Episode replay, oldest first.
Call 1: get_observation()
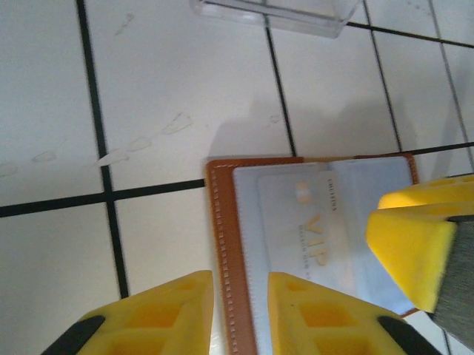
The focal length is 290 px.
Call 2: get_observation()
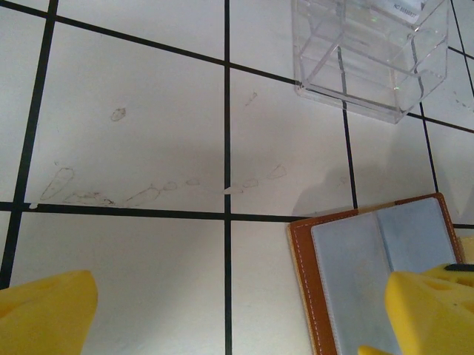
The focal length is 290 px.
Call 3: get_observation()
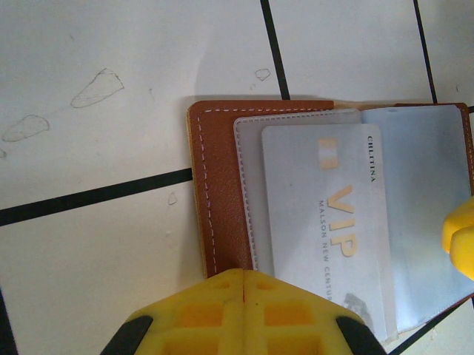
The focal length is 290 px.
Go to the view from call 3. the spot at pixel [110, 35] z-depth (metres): 0.085
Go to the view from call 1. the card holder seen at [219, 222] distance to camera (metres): 0.137
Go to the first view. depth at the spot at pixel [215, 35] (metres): 0.156
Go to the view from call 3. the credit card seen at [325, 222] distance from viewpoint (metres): 0.105
